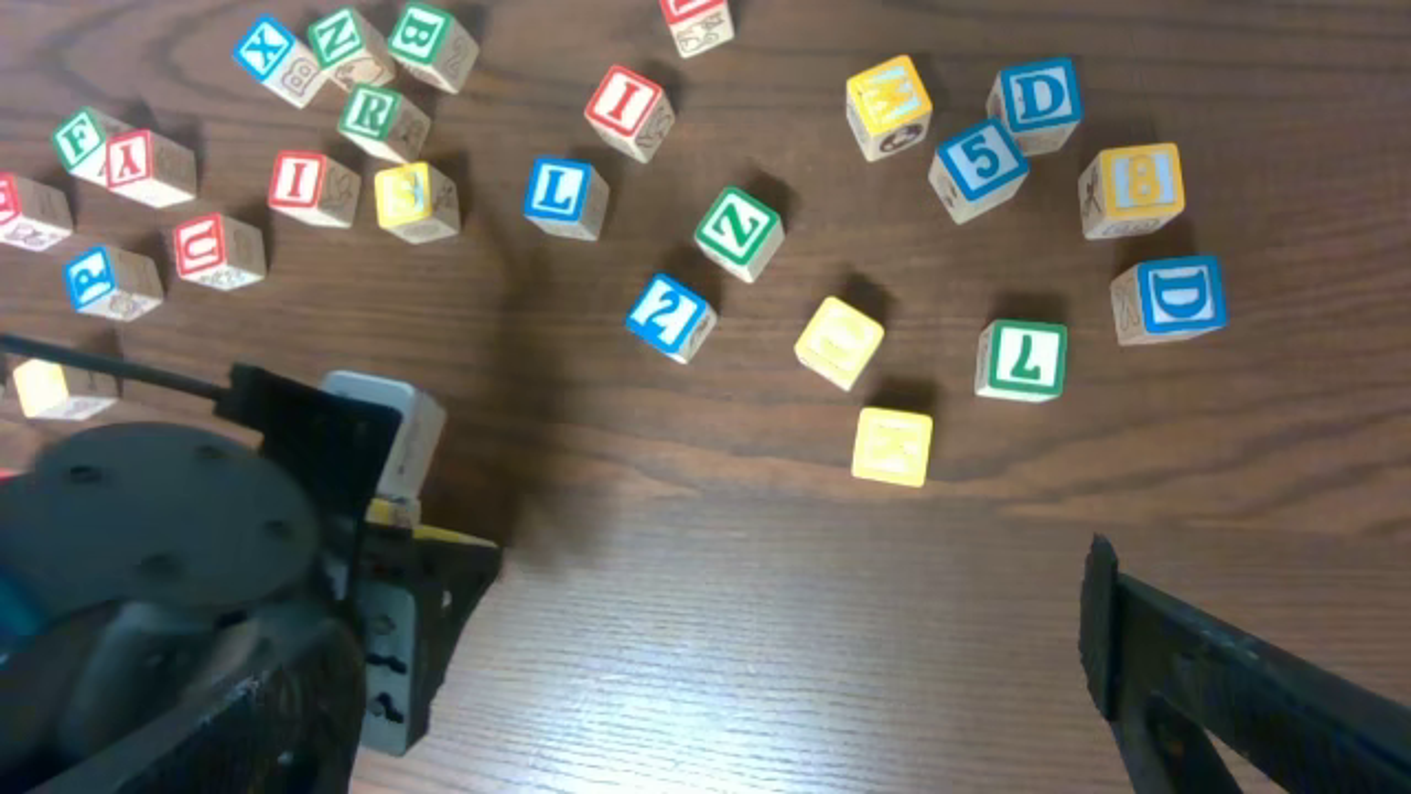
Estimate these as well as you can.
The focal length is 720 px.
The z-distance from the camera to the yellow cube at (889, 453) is 30.7 cm.
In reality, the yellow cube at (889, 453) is 3.1 cm wide.
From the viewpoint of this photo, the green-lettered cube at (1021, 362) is 30.0 cm away.
